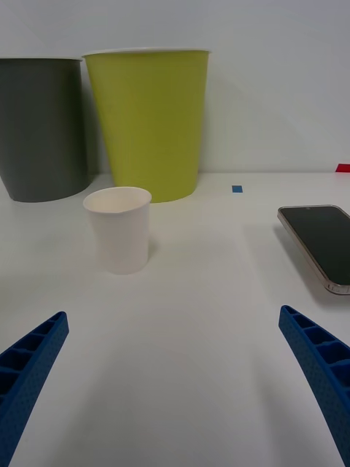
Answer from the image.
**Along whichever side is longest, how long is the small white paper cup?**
10.0 cm.

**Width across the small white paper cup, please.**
6.0 cm.

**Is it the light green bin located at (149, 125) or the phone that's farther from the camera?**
The light green bin.

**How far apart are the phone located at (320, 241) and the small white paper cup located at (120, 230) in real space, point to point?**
20.9 cm.

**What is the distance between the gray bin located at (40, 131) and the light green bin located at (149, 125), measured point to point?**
18.3 cm.

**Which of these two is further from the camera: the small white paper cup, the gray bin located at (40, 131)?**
The gray bin.

